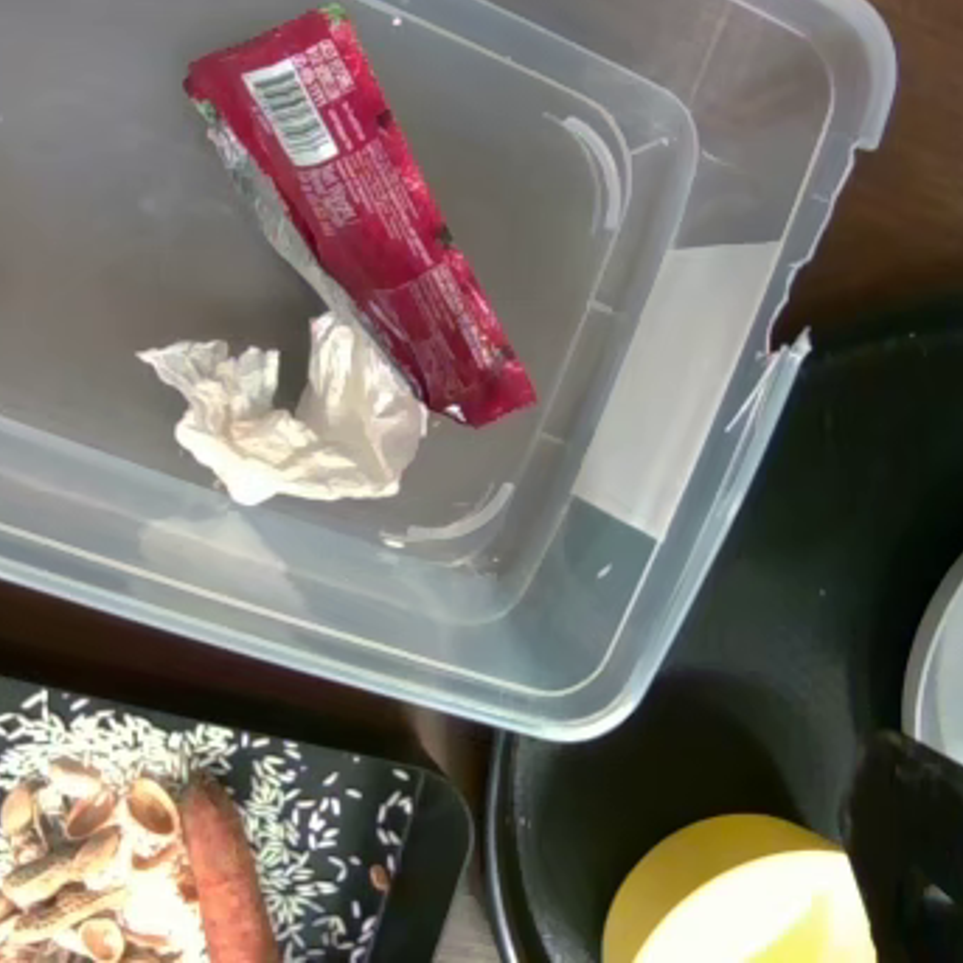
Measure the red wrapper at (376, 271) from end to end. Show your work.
Real span: about 12.8 cm
Endpoints: (257, 37), (451, 418)
Apparent span = sqrt((451 - 257)^2 + (418 - 37)^2) = 428 px
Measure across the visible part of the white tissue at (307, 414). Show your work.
Real span: about 7.4 cm
Endpoints: (178, 440), (415, 394)
Apparent span = sqrt((415 - 178)^2 + (440 - 394)^2) = 241 px
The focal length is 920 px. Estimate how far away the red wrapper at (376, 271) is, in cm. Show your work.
Depth = focal length * real span / apparent span = 920 * 12.8 / 428 = 27.5 cm
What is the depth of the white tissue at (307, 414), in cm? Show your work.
Depth = focal length * real span / apparent span = 920 * 7.4 / 241 = 28.2 cm
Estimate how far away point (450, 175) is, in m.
0.297
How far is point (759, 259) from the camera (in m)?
0.227
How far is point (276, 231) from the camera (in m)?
0.275
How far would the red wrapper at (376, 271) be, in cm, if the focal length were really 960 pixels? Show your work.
Depth = focal length * real span / apparent span = 960 * 12.8 / 428 = 28.7 cm
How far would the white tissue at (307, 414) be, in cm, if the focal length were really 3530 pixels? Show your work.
Depth = focal length * real span / apparent span = 3530 * 7.4 / 241 = 108.4 cm
